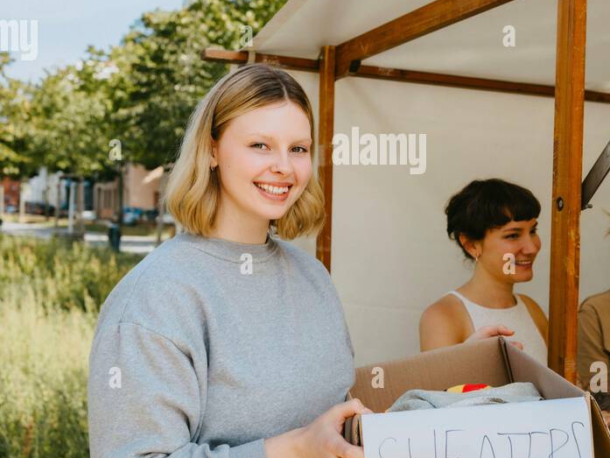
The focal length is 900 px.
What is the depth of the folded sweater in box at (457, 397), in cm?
172.9
